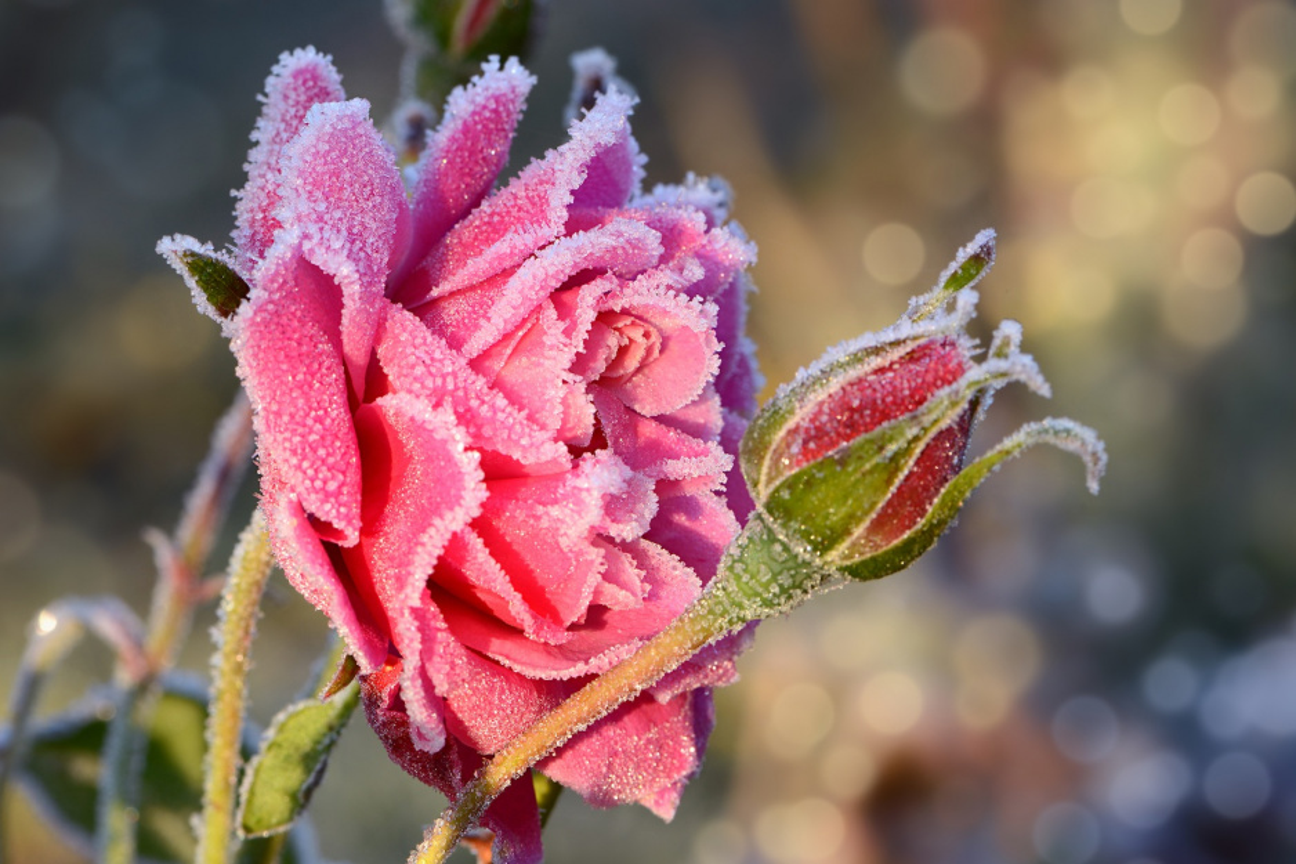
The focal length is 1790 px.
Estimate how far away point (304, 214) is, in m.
0.159
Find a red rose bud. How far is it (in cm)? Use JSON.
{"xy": [883, 447], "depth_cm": 16.0}
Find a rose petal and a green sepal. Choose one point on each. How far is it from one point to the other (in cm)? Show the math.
Rose petal: at (347, 216), depth ~ 16.1 cm
Green sepal: at (970, 483), depth ~ 16.0 cm
Offset across the image ~ 6.1 cm
Depth offset = 16.1 - 16.0 = 0.1 cm
Straight-line distance = sqrt(offset across the image**2 + depth offset**2) = sqrt(6.1**2 + 0.1**2) = 6.1 cm
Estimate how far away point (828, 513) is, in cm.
16.2
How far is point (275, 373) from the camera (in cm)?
15.6
